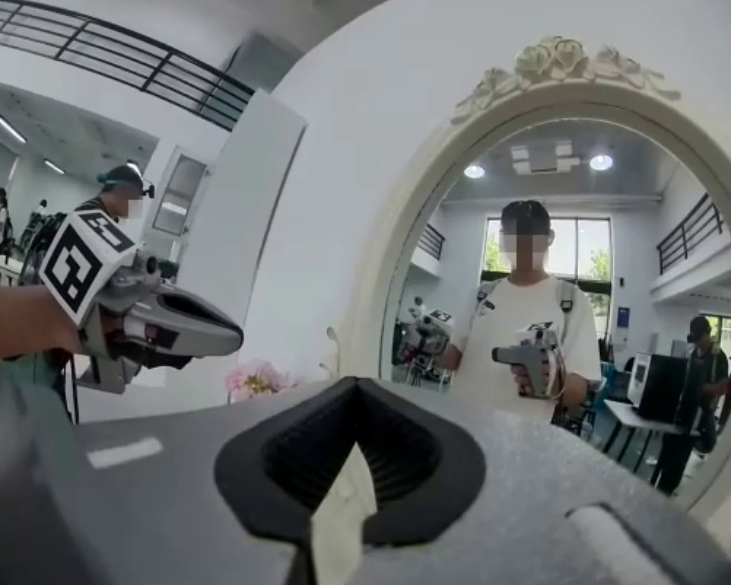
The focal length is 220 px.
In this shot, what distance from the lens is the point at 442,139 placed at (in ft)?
0.824

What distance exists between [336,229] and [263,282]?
1.327 feet

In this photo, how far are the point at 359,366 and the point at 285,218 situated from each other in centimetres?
56.4

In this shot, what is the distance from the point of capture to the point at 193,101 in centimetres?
180.5

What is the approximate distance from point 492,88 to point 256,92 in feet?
2.856

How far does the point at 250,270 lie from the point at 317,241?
1.391ft

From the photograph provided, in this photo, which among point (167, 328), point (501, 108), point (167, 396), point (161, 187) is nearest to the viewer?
point (167, 328)

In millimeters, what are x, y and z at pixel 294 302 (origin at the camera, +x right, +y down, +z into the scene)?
(-165, 25, 495)

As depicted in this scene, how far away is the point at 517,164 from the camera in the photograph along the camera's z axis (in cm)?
22.3

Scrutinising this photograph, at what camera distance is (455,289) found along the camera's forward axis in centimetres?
26.3

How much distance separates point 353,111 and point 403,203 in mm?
424

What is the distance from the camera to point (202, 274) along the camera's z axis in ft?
2.063

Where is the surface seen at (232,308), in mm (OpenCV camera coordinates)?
(-481, 64, 726)

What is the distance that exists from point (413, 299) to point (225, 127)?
3.532 m

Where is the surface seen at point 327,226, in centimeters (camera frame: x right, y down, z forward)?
(-8.0, -13.9, 44.8)

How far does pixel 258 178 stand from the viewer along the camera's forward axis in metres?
0.700

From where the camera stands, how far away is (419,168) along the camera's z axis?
10.75 inches

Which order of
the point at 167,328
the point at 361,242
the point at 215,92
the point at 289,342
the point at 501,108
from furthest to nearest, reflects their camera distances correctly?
the point at 215,92 → the point at 289,342 → the point at 361,242 → the point at 501,108 → the point at 167,328

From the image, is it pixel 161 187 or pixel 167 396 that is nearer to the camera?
pixel 167 396

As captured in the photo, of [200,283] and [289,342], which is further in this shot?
[200,283]

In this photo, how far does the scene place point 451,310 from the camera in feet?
0.858

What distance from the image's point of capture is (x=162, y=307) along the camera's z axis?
0.146 m

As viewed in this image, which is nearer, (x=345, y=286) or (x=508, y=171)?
(x=508, y=171)
